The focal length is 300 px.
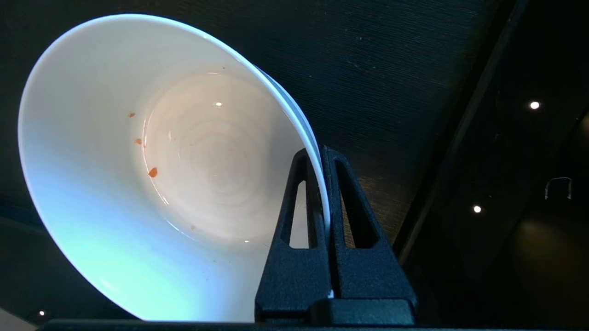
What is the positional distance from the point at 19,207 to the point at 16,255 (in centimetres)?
4.2

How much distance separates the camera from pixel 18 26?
191mm

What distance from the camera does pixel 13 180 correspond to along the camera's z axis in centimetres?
21.8

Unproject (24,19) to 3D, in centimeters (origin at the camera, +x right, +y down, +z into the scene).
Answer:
(-17.4, -9.5, 18.9)

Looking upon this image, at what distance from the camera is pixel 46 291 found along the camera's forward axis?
24.4 cm

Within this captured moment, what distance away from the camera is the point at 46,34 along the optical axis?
189mm

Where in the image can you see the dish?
[138,184]

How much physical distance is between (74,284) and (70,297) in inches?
0.57

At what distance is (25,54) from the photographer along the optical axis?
0.198 meters

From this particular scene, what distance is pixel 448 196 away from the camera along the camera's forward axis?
17.0 centimetres

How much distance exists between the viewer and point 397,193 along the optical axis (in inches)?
7.03

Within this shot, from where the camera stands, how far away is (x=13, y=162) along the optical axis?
0.698ft

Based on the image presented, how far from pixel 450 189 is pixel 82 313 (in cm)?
29.8

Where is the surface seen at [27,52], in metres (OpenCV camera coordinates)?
(-0.179, -0.077, 0.196)
